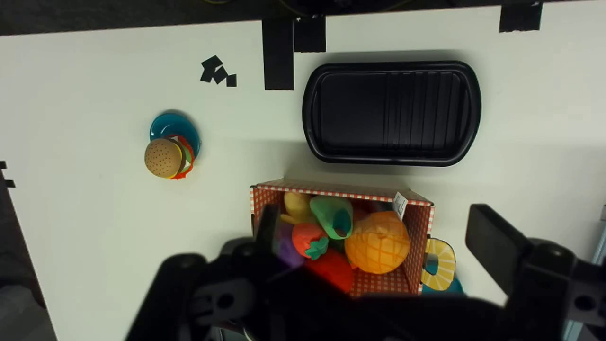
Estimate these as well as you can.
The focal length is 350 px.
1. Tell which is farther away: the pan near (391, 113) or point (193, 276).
The pan near (391, 113)
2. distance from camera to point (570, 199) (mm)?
About 534 millimetres
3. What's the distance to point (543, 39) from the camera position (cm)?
About 47.5 centimetres
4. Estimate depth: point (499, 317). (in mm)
About 79 millimetres
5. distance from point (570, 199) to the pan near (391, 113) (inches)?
About 12.0 inches
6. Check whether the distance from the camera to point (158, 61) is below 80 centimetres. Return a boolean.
True
